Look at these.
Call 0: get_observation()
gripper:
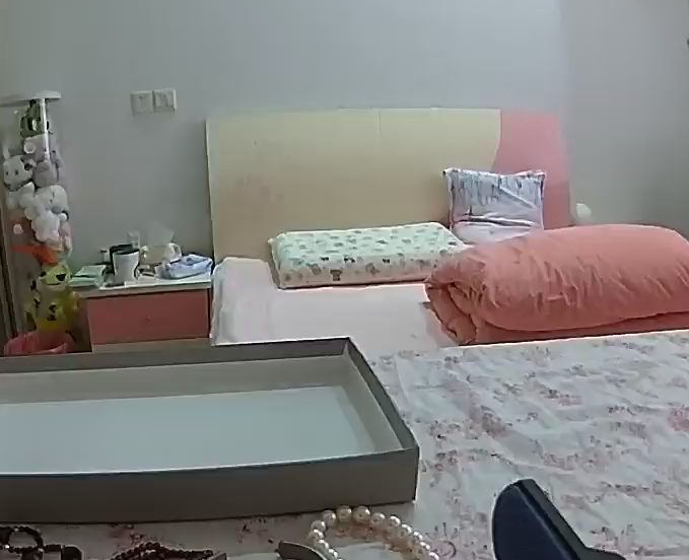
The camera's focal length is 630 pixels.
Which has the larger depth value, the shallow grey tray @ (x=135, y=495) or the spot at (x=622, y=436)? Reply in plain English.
As for the shallow grey tray @ (x=135, y=495) and the spot at (x=622, y=436), the farther away is the spot at (x=622, y=436).

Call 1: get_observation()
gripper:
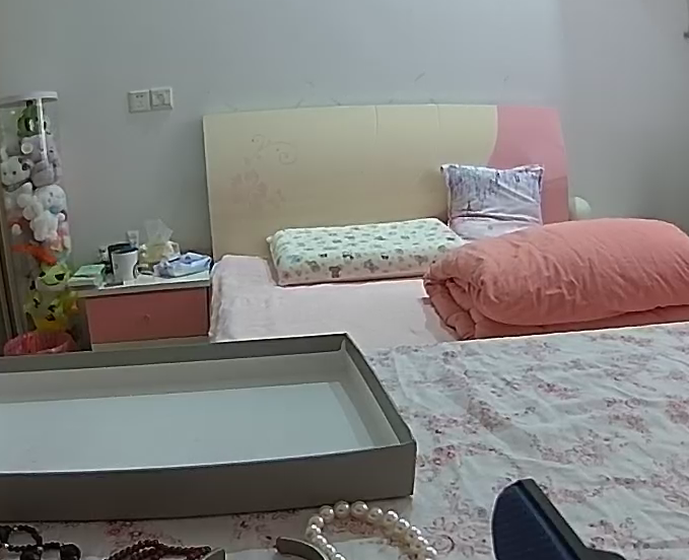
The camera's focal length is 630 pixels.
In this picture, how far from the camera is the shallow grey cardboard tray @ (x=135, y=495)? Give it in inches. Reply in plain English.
Relative to the camera, the shallow grey cardboard tray @ (x=135, y=495) sits at a depth of 12.2 in.

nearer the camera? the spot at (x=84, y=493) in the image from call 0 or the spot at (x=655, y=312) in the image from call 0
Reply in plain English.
Comparing the spot at (x=84, y=493) in the image from call 0 with the spot at (x=655, y=312) in the image from call 0, the nearer to the camera is the spot at (x=84, y=493) in the image from call 0.

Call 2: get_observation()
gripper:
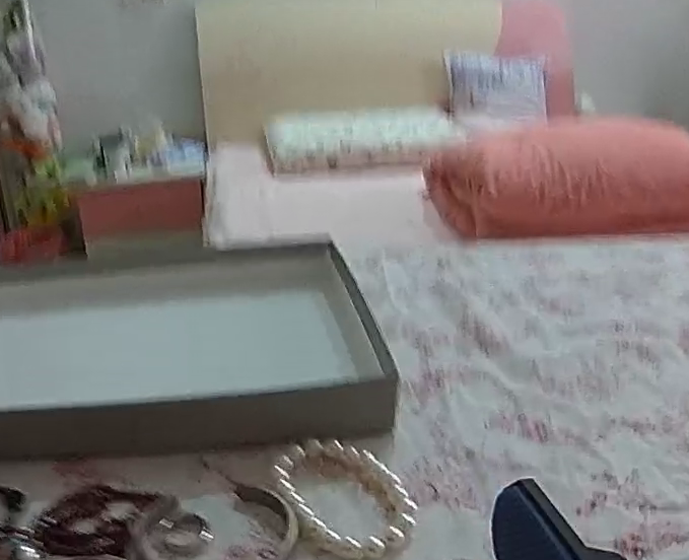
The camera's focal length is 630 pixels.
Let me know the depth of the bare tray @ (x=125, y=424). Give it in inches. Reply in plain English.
The camera is separated from the bare tray @ (x=125, y=424) by 11.0 in.

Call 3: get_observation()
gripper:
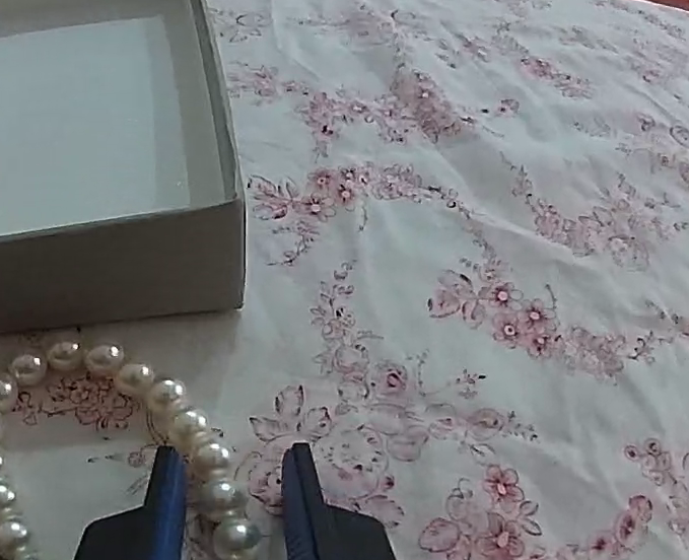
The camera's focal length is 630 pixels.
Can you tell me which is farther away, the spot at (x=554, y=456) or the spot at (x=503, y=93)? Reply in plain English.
Of the two, the spot at (x=554, y=456) and the spot at (x=503, y=93), the farther is the spot at (x=503, y=93).

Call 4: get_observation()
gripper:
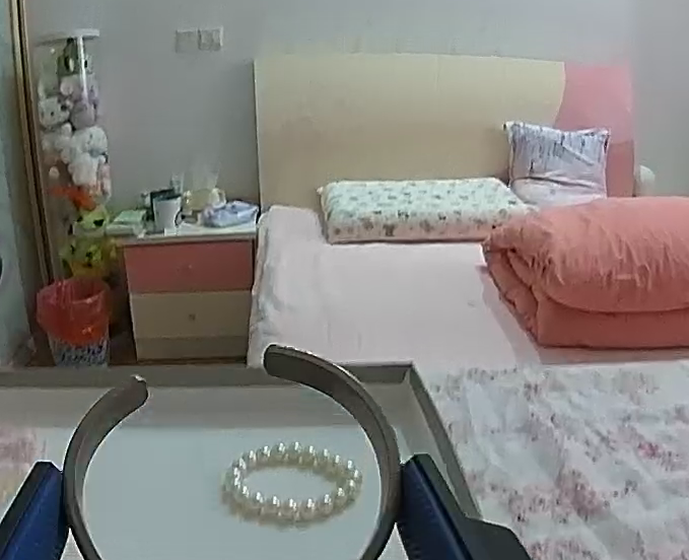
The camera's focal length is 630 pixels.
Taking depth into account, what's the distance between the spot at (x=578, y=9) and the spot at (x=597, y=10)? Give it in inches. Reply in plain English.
Taking depth into account, the spot at (x=578, y=9) and the spot at (x=597, y=10) are 3.4 in apart.

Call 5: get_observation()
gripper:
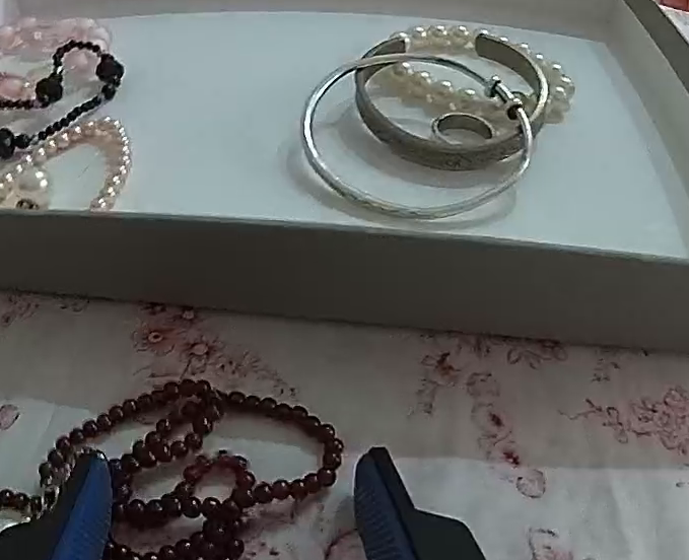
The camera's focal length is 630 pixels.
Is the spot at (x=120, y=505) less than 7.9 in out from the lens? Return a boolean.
True

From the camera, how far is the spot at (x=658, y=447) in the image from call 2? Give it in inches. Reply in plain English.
The spot at (x=658, y=447) in the image from call 2 appears at a camera distance of 11.4 in.

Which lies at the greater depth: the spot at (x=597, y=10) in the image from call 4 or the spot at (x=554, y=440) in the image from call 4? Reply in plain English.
In terms of distance to the camera, between the spot at (x=597, y=10) in the image from call 4 and the spot at (x=554, y=440) in the image from call 4 the larger belongs to the spot at (x=597, y=10) in the image from call 4.

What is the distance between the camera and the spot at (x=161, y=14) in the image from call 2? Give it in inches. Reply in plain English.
The spot at (x=161, y=14) in the image from call 2 appears at a camera distance of 83.3 in.

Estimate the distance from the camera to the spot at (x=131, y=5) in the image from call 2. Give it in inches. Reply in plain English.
Looking through the camera, the spot at (x=131, y=5) in the image from call 2 is about 81.9 in away.

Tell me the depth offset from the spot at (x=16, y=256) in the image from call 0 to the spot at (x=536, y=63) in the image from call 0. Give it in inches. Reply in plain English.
Subtracting the depth of the spot at (x=16, y=256) in the image from call 0 from that of the spot at (x=536, y=63) in the image from call 0 gives 13.9 in.

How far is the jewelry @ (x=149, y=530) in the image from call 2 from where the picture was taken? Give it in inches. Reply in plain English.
The depth of the jewelry @ (x=149, y=530) in the image from call 2 is 9.5 in.

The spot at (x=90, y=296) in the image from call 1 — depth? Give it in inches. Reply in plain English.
The range from the camera to the spot at (x=90, y=296) in the image from call 1 is 80.1 in.

